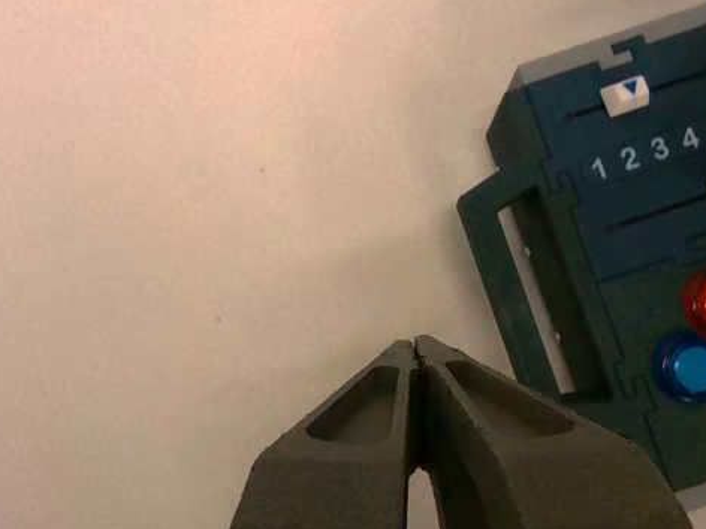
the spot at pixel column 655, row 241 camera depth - 29.5 cm
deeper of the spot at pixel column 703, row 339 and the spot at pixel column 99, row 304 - The spot at pixel column 99, row 304
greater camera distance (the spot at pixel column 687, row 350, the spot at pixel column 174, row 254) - The spot at pixel column 174, row 254
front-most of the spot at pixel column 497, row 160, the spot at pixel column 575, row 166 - The spot at pixel column 575, row 166
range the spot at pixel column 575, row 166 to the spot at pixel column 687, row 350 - 9.7 cm
